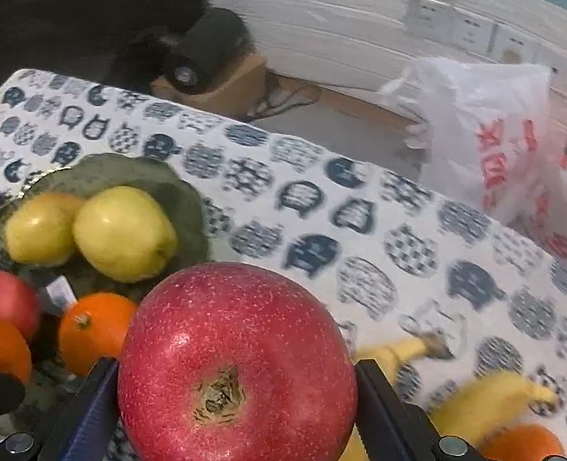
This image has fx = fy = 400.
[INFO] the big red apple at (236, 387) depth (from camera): 8.0 cm
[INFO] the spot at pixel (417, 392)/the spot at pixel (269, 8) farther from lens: The spot at pixel (269, 8)
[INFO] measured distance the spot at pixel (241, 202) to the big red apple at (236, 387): 25.3 cm
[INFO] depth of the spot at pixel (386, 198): 29.7 cm
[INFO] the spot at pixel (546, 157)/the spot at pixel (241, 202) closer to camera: The spot at pixel (241, 202)
